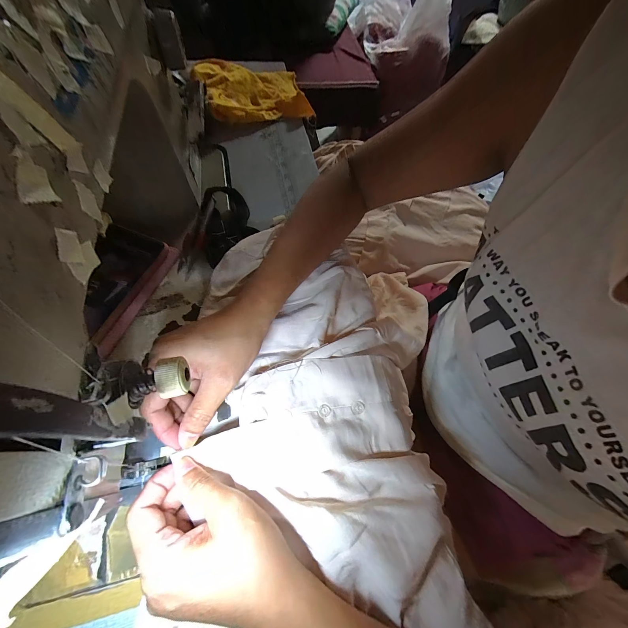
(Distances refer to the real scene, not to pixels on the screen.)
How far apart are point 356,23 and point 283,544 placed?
1.98 m

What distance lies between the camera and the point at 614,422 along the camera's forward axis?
16.3 centimetres

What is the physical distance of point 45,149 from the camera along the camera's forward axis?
0.10 metres

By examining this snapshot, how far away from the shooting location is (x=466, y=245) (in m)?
0.55

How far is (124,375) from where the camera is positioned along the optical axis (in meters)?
0.13

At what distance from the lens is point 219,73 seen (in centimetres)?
44.5

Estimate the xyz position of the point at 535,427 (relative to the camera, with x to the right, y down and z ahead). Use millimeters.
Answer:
(170, 87, 208)

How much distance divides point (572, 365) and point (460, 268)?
14.91 inches

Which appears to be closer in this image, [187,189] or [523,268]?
[523,268]

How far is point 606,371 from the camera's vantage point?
0.544 ft

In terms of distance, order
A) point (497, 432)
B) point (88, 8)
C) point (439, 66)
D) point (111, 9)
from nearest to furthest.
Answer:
point (88, 8), point (111, 9), point (497, 432), point (439, 66)

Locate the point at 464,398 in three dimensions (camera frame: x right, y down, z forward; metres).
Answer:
(0.175, 0.098, 0.316)

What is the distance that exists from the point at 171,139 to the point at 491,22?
2040 millimetres

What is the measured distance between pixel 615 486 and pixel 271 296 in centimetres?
25.4

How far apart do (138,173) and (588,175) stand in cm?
36.1

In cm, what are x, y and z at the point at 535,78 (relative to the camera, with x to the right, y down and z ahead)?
(13.9, -14.7, 17.0)

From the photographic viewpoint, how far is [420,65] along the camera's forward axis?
1075 millimetres

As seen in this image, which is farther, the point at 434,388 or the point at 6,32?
the point at 434,388

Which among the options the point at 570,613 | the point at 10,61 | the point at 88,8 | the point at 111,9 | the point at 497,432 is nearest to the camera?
the point at 10,61

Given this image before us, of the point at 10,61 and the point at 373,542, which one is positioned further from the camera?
the point at 373,542

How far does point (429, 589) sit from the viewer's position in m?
0.20

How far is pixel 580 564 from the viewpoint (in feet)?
1.15

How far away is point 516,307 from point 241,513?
25.5cm
